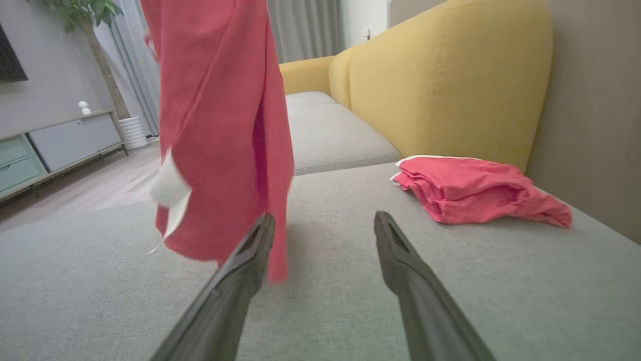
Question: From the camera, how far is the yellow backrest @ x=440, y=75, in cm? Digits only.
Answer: 54.5

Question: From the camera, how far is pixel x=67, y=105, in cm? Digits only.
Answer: 239.4

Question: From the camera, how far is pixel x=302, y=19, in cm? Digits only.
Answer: 315.2

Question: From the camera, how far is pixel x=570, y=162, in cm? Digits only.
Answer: 55.6

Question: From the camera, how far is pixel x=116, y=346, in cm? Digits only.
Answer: 20.3

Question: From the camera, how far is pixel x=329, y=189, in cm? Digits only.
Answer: 40.9

